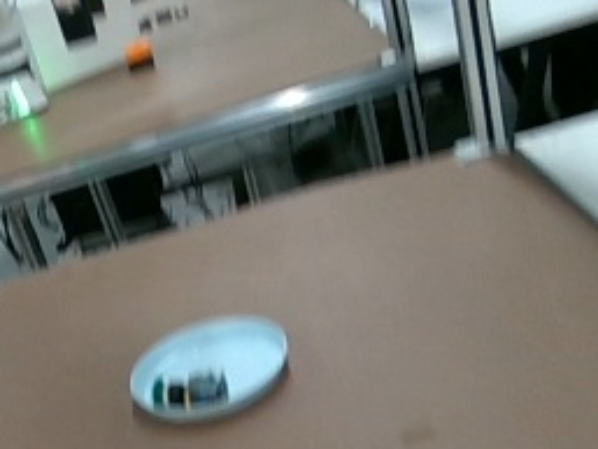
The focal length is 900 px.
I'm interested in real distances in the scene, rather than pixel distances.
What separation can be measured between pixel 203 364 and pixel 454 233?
0.386 m

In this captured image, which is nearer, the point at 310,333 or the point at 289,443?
the point at 289,443

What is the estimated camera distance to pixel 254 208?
1471 millimetres

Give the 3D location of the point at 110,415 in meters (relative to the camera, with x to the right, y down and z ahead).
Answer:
(-0.212, 0.215, 0.991)

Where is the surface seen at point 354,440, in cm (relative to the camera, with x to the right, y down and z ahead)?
(5.2, 20.5, 85.6)

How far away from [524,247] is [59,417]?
1.930 feet

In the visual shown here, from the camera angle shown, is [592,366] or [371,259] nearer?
[592,366]

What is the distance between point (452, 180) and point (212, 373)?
54.5cm

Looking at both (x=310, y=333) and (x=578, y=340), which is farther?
(x=310, y=333)

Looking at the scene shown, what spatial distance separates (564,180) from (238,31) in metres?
1.814

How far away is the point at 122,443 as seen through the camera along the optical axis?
931mm

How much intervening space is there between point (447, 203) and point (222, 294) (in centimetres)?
33.9

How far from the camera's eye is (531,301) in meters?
1.022

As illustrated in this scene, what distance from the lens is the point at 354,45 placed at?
2.363 meters

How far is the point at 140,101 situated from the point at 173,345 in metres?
1.486

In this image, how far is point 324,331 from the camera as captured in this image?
1.061 m

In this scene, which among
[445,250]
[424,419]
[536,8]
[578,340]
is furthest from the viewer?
[536,8]

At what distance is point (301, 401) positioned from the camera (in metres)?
0.936

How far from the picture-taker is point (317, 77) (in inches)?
85.92

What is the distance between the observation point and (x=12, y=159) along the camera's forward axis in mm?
2242

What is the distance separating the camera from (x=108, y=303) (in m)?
1.269

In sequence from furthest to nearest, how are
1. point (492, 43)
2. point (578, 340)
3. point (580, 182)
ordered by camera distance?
point (492, 43), point (580, 182), point (578, 340)

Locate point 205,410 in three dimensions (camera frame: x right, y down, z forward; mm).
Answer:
(-97, 196, 934)
